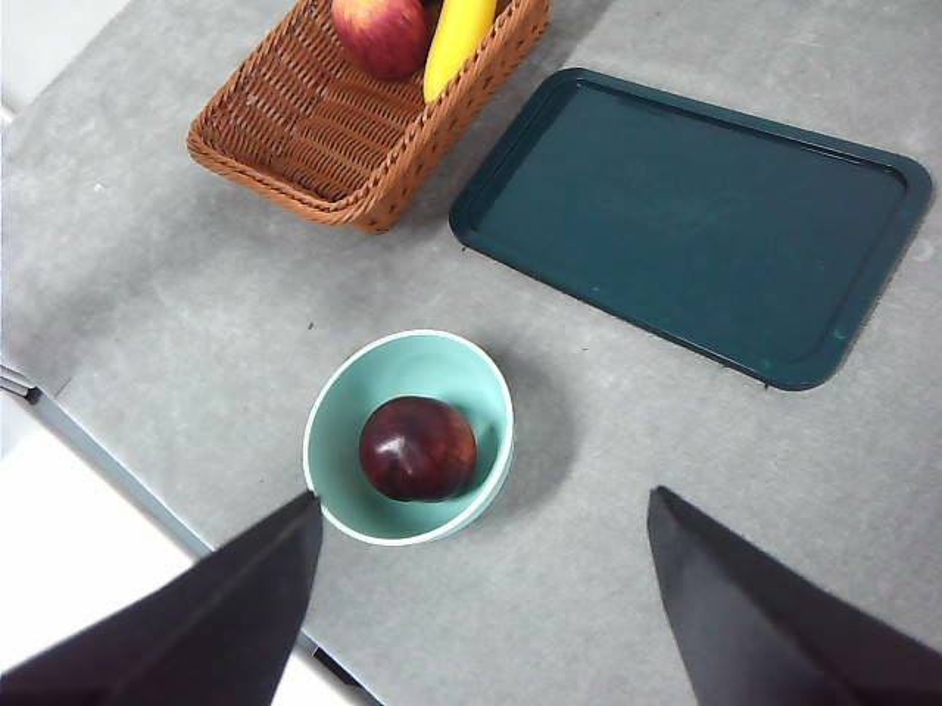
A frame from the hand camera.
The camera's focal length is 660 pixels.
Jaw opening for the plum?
65 mm
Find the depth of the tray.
418 mm
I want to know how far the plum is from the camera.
345 mm
